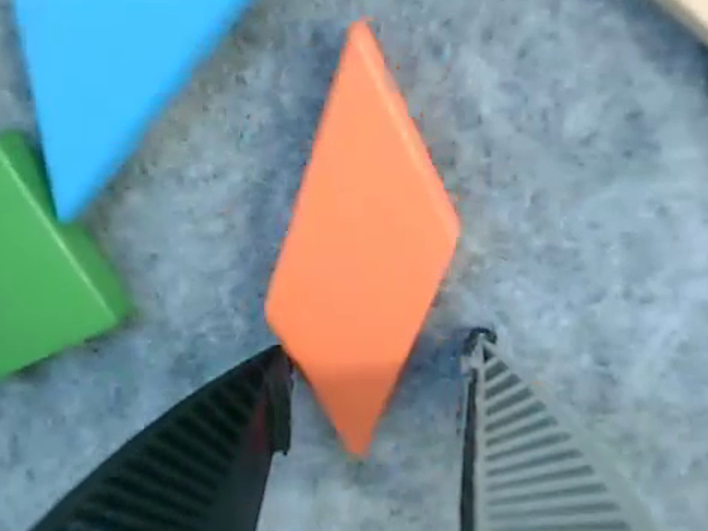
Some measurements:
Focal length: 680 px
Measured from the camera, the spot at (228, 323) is 12 centimeters away.
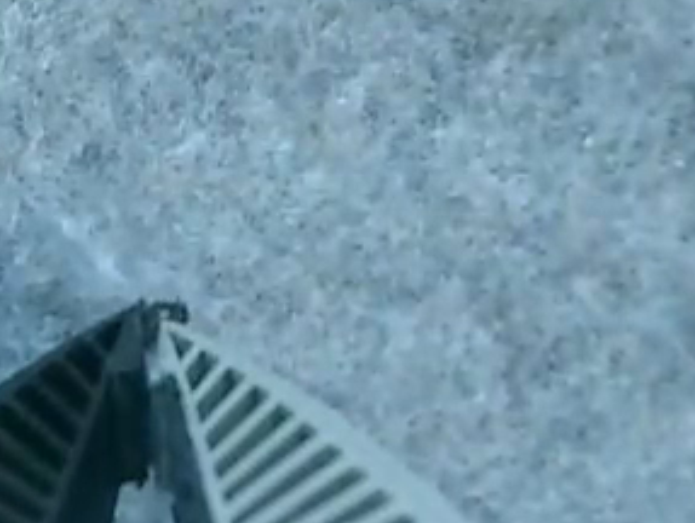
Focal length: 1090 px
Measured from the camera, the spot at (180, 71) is 14 centimeters away.
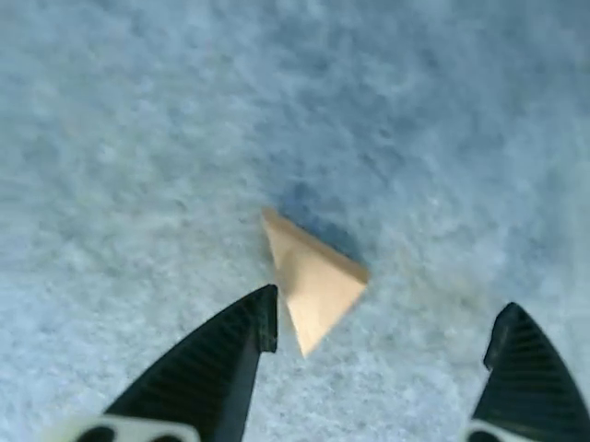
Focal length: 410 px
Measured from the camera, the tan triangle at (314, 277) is 12 centimeters away.
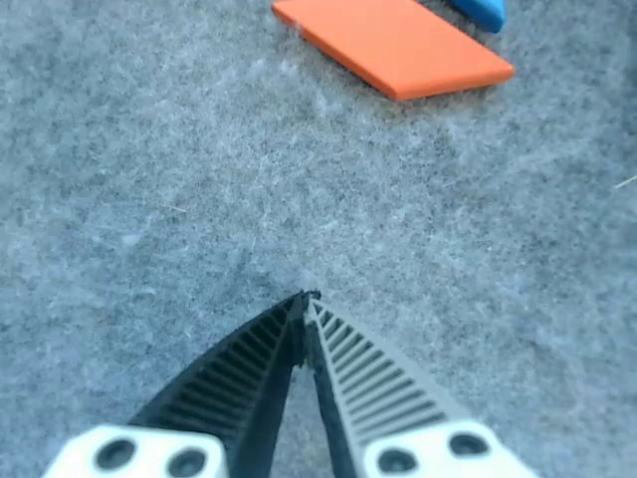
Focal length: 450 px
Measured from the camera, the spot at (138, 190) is 15 centimeters away.
